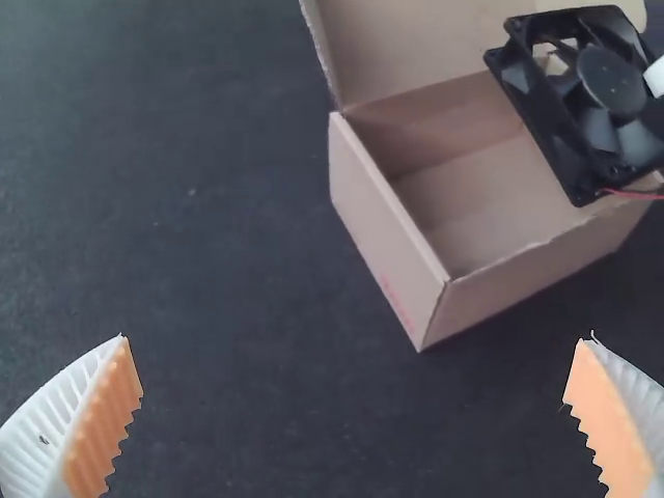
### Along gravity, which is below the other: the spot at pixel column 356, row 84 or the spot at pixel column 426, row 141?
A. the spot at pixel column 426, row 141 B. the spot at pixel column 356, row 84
A

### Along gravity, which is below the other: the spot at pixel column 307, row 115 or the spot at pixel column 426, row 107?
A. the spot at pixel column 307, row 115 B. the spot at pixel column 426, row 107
A

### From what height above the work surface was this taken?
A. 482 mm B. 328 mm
B

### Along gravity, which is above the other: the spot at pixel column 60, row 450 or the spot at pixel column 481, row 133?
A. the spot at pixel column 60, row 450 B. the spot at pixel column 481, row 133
A

